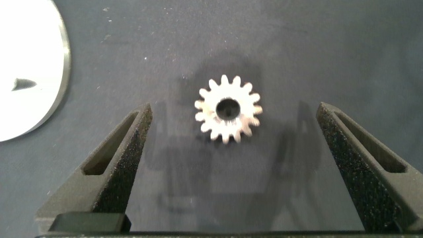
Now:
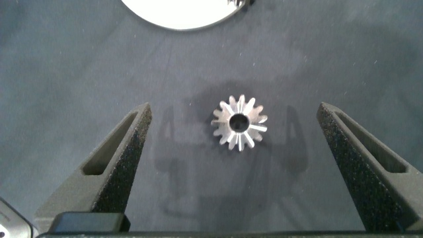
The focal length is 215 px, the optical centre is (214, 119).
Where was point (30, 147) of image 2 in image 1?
out of view
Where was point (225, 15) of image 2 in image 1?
[41, 117]
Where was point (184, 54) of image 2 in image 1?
[20, 159]
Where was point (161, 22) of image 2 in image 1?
out of view
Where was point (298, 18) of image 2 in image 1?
[119, 102]
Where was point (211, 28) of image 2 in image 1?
[37, 129]
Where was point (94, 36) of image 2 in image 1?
out of view
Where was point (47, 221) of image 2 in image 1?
on the gripper
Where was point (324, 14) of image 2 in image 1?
[144, 92]
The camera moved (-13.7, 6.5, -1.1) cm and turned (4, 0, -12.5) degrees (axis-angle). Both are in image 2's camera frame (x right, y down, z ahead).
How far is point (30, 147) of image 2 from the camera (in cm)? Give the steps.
Match in image 1: out of view, so can't triangulate
Estimated depth ≈ 20.0 cm
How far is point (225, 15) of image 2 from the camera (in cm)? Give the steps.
Match in image 1: (41, 117)
Lens distortion: small
Without the rotation = (41, 117) rotated by (-4, 0, 12.5) degrees = (45, 95)
Disparity in x = 45 − 225 = -180 px
Pixels from centre = 45 − 214 = -169 px
Depth = (focal length × move right − pixels from centre × move ahead) ÷ disparity = (215 × (-13.7) − (-169) × (-1.1)) ÷ (-180) = (-2945.5 − 185.9) ÷ (-180) = -3131.4 ÷ (-180) = 17.4 cm
